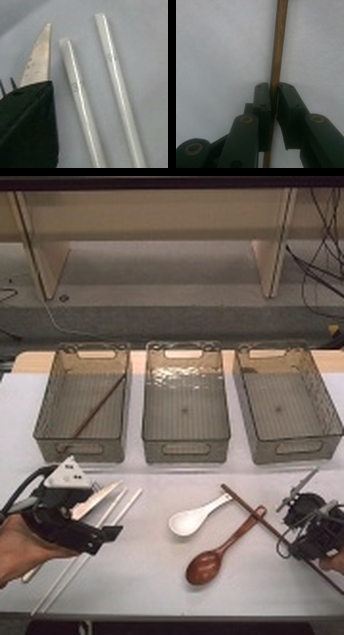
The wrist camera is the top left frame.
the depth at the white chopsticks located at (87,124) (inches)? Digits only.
7.6
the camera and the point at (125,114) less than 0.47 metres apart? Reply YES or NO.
YES
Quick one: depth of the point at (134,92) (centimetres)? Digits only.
19.8
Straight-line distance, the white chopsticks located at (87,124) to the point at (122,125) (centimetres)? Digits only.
1.9
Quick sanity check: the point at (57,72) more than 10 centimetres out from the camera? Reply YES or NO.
YES
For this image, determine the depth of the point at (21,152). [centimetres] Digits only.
8.4
